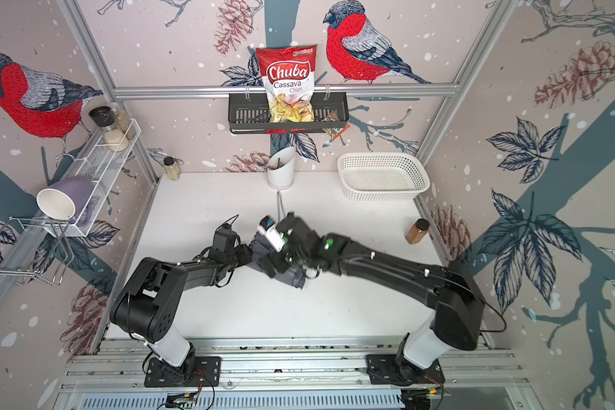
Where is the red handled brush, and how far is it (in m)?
(329, 143), 1.178 m
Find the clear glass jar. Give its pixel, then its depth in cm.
(123, 122), 86.7 cm
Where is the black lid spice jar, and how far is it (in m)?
(104, 117), 0.791 m
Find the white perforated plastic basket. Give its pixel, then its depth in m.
(365, 176), 1.231 m
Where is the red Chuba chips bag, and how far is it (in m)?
(288, 74), 0.821 m
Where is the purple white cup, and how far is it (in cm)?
(60, 202), 62.2 cm
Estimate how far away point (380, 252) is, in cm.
53.0
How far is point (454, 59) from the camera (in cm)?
89.4
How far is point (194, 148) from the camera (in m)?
1.180
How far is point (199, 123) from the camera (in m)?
1.097
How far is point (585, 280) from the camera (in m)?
0.595
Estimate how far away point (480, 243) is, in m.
0.882
